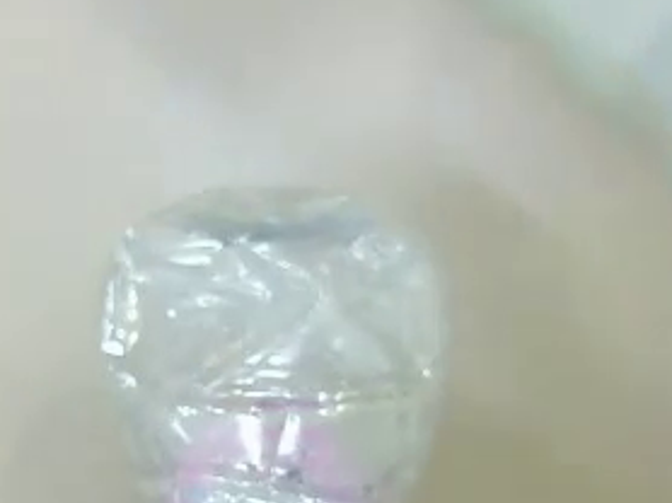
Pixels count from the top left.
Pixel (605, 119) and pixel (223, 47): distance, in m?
0.09m or so.

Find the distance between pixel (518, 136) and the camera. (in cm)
Roughly 19cm from the viewpoint.

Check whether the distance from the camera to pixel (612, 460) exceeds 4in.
Yes

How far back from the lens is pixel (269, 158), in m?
It's 0.20m away.

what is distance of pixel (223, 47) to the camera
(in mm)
It's roughly 195mm from the lens.

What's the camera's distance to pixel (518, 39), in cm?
19cm, roughly.

